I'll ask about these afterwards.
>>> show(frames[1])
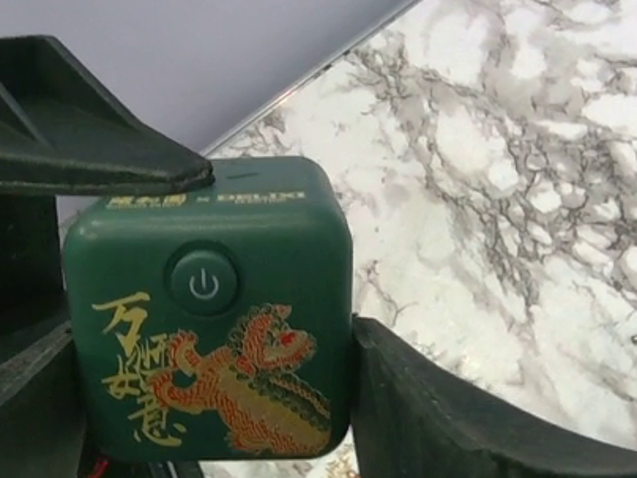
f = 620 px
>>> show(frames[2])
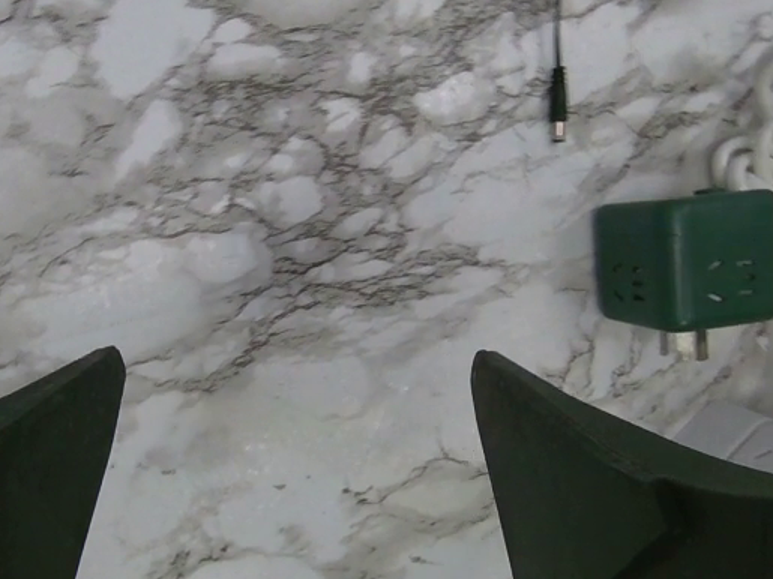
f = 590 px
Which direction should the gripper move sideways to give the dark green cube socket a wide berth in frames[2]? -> Left
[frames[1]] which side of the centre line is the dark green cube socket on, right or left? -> Left
